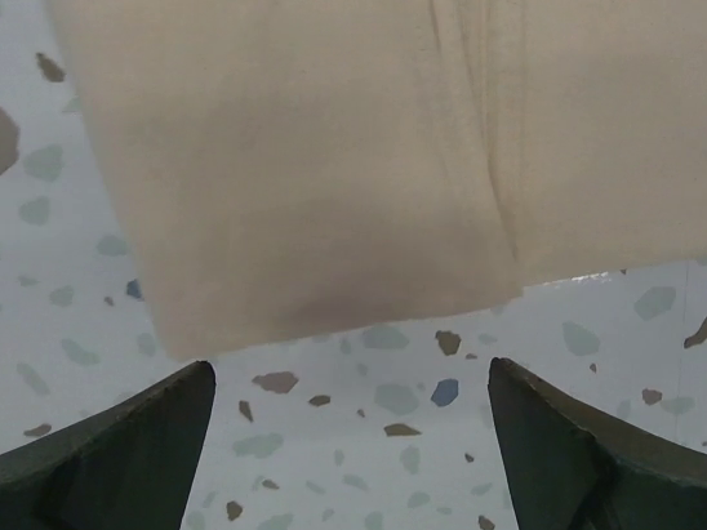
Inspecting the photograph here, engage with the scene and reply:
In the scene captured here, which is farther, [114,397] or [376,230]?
[114,397]

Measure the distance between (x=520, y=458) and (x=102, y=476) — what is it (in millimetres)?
89

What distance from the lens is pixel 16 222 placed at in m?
0.218

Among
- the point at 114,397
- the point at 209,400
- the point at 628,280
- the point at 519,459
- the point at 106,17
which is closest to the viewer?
the point at 519,459

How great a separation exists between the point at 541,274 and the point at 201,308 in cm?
15.1

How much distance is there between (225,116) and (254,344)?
0.099 m

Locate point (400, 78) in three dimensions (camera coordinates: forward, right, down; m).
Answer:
(0.196, 0.018, -0.072)

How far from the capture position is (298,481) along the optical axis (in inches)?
9.89

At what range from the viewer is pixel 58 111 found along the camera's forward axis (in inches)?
8.07

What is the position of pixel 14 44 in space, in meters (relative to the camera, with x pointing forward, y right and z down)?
(0.199, -0.128, -0.083)

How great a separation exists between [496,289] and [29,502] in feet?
0.613

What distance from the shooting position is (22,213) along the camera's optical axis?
21.7 centimetres

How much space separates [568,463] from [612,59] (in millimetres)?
166

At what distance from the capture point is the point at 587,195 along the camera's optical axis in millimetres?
206

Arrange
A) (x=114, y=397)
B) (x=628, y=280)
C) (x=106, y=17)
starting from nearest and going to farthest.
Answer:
(x=106, y=17) → (x=628, y=280) → (x=114, y=397)

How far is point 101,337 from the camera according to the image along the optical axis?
232mm

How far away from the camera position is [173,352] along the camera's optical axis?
23.3 cm

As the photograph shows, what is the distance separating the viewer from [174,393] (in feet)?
0.389

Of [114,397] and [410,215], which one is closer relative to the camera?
[410,215]

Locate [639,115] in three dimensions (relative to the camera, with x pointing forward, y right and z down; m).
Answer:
(0.196, 0.114, -0.060)

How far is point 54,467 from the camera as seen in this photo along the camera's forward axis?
76 mm

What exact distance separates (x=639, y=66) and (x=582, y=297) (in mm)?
97

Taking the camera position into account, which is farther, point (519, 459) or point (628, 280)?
point (628, 280)
